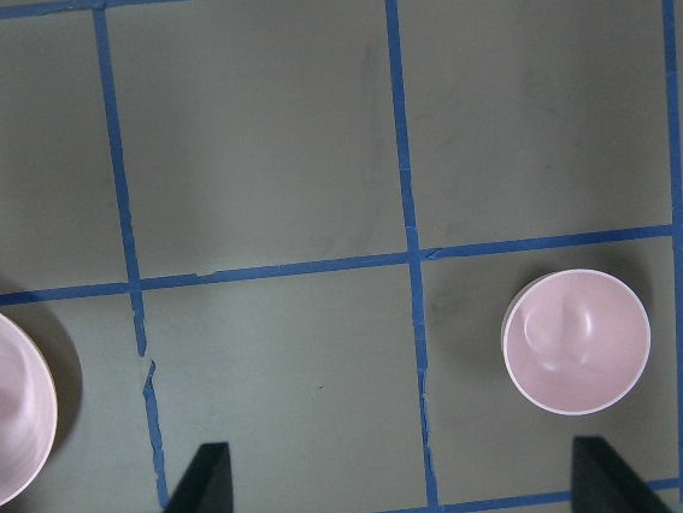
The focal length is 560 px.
Query: What's the z-distance of point (564,259) from the camera (inches)? No need to be exact.
Result: 19
Query: What's the z-distance of point (305,207) from the camera (inches)? No need to be exact.
Result: 19
Query: What's the z-distance of the bowl at (576,341) from the camera (inches)? No need to be exact.
Result: 20
